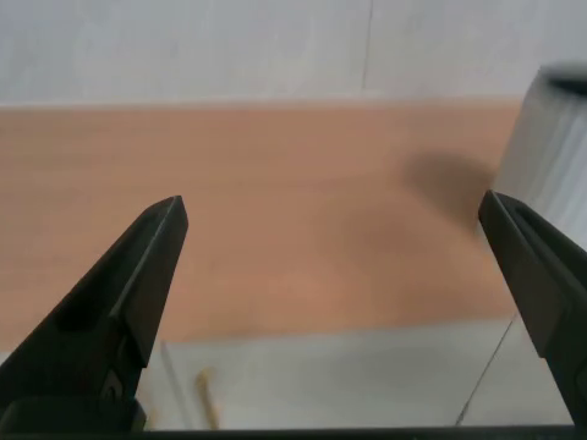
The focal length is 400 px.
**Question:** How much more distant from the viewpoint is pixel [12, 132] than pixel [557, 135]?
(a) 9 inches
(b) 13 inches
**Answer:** b

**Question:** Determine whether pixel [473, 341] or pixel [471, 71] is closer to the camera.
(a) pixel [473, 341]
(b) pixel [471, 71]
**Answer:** a

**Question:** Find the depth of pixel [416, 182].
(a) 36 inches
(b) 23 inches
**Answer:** b

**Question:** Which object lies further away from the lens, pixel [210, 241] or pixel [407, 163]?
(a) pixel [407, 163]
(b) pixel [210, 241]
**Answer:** a

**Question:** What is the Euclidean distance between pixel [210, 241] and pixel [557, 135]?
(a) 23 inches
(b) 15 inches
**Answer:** b

